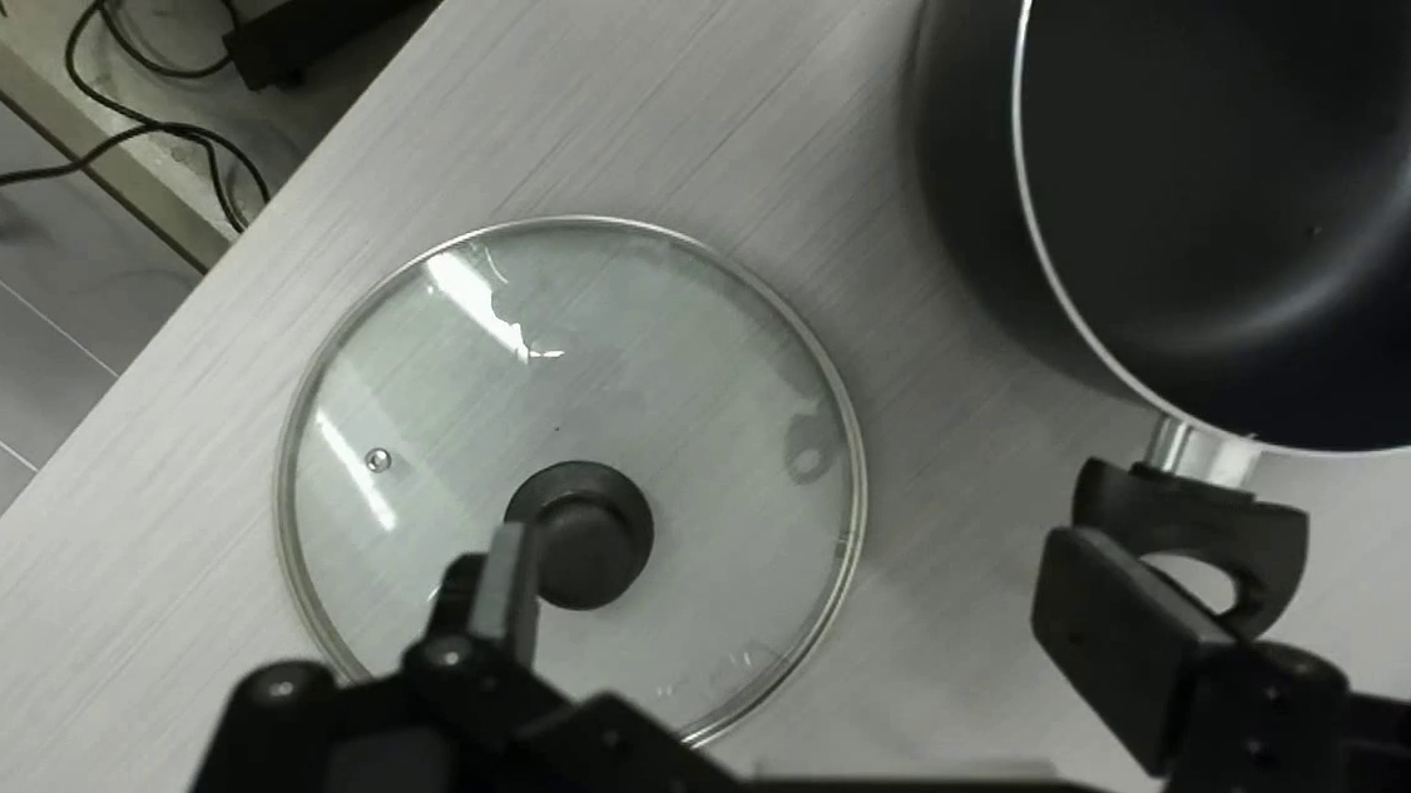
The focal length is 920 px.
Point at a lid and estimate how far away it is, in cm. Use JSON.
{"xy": [573, 346], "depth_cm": 38.4}
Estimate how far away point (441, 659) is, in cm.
11.2
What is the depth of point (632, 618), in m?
0.420
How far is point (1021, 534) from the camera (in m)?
0.414
